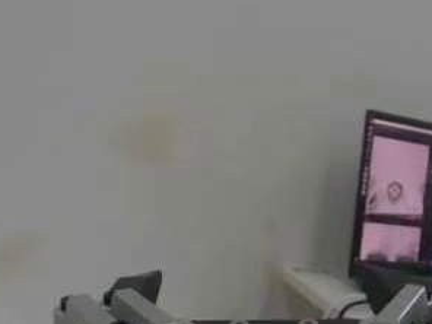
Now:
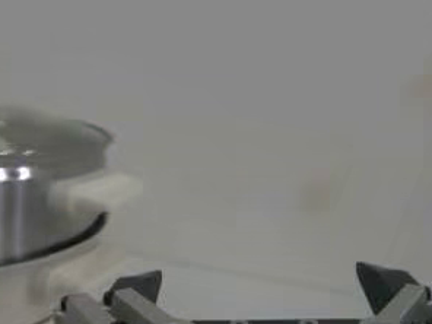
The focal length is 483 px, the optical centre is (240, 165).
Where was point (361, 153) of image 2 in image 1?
[59, 209]
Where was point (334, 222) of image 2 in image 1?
[33, 284]
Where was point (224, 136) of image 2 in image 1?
out of view
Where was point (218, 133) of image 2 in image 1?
out of view
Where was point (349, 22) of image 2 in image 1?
[40, 73]
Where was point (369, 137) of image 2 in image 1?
[67, 192]
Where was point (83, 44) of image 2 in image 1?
out of view
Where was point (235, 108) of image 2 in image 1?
out of view
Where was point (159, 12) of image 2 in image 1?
out of view
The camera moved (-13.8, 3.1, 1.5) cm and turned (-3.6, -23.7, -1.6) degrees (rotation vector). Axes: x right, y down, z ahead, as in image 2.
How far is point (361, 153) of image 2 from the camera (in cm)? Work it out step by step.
Match in image 1: (59, 209)
Lens distortion: small
Without the rotation = (59, 209) rotated by (3.6, 23.7, 1.6) degrees = (266, 174)
Parallax in x = 266 - 361 = -95 px
Pixels from centre = 266 - 240 = 26 px
Depth = (focal length × move right - pixels from centre × move ahead) / parallax = (483 × (-13.8) - 26 × 1.5) / (-95) = (-6665.4 - 39) / (-95) = -6704.4 / (-95) = 70.6 cm
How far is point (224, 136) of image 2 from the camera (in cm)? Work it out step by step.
Match in image 1: out of view, so can't triangulate
Estimated depth ≈ 71.7 cm
